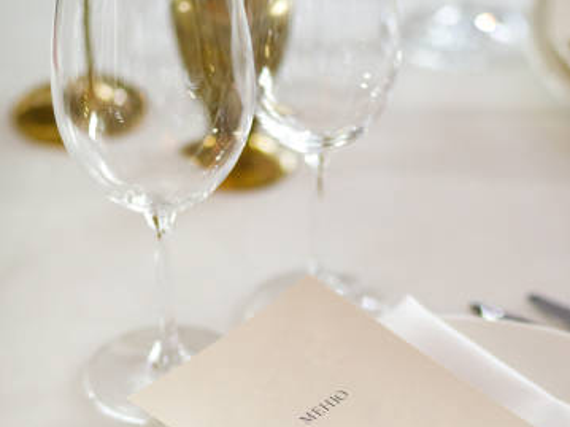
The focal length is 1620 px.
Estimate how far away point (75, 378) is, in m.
0.78
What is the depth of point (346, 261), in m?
0.87
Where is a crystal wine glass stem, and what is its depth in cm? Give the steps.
Pixel: (164, 294)
Opposite edges: (159, 213), (165, 370)
Size in pixels = sqrt((165 - 159)**2 + (370 - 213)**2) = 157 px
Actual size ~ 7.6 cm
Depth = focal length * actual size / size in pixels = 1620 * 7.6 / 157 = 78.4 cm
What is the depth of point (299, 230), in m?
0.89
